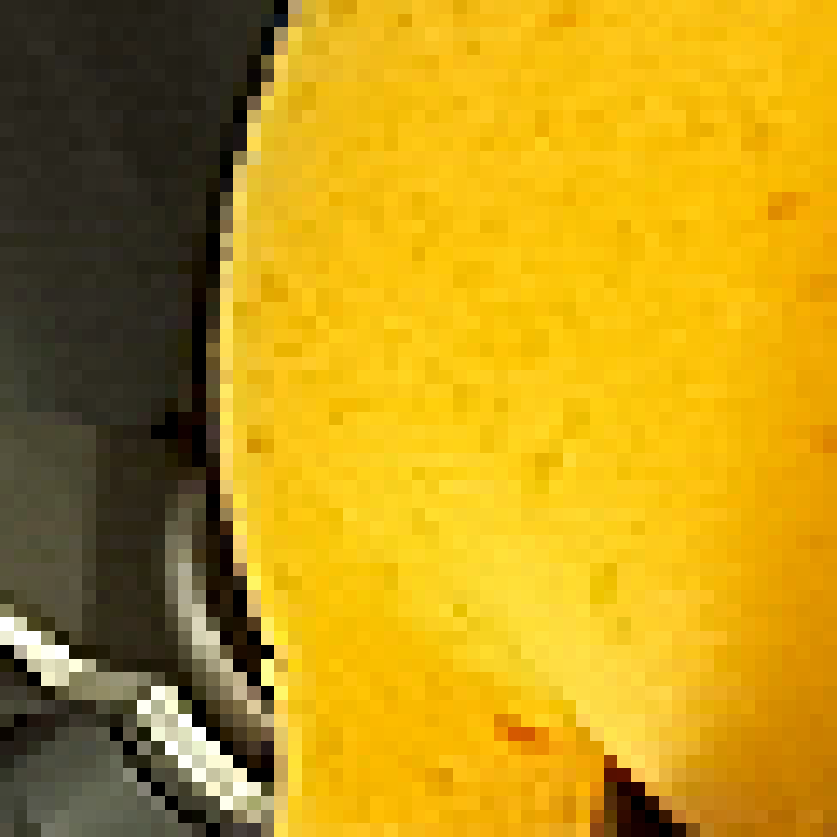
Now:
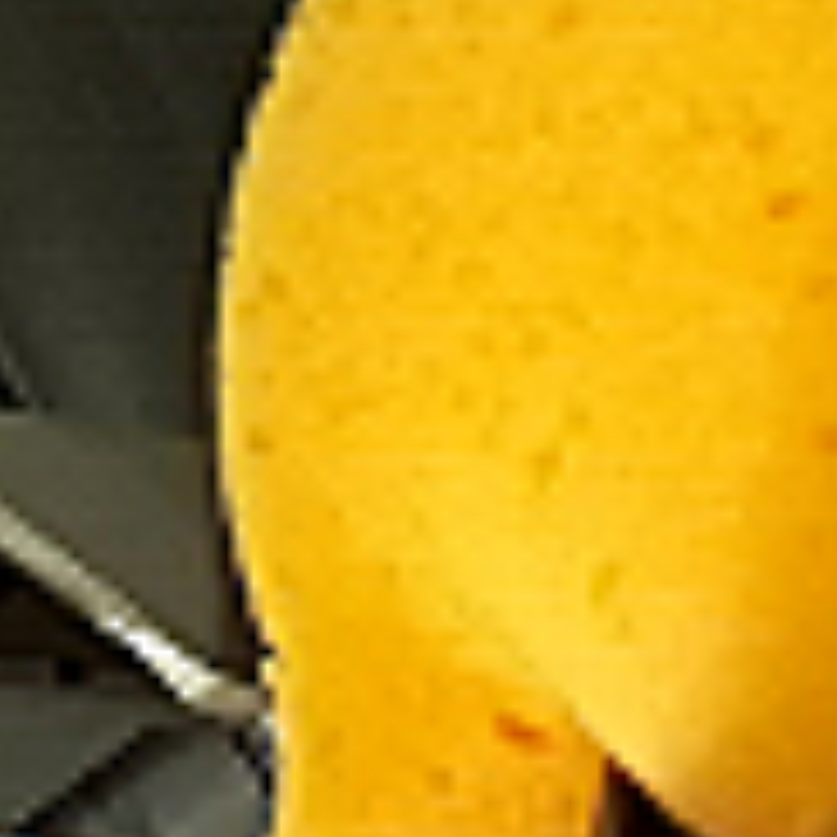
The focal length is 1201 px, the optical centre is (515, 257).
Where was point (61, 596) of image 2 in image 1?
out of view
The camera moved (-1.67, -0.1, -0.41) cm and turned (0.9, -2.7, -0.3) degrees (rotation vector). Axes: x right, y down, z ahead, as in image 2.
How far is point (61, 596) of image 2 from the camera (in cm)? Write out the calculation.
Match in image 1: out of view, so can't triangulate
Depth by eye ≈ 30.3 cm
